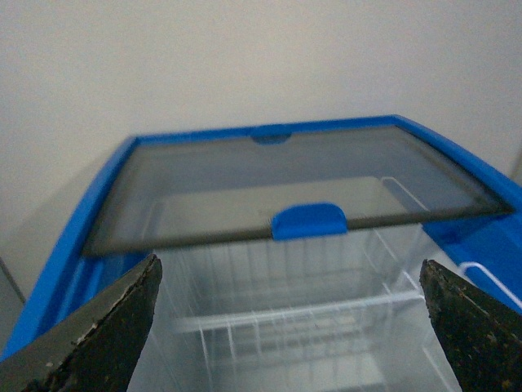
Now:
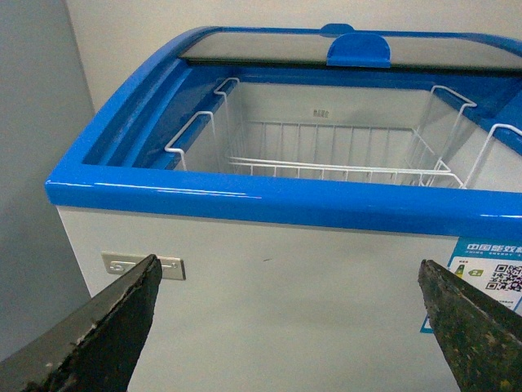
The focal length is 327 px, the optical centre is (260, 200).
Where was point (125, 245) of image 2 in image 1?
out of view
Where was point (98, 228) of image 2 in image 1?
out of view
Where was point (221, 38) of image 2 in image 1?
[137, 181]
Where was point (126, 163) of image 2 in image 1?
out of view
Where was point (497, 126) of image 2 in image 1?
[467, 265]
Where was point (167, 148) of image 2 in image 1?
out of view
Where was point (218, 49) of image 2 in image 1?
[134, 216]
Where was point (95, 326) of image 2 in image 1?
on the gripper
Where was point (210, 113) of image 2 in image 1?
hidden
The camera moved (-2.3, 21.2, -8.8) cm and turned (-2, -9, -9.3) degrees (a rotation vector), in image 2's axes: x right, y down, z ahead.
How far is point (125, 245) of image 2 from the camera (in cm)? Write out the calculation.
Same point in image 1: out of view, so can't triangulate
Estimated depth: about 26.0 cm
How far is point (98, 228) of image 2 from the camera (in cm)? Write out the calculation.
Same point in image 1: out of view, so can't triangulate
Estimated depth: about 25.5 cm
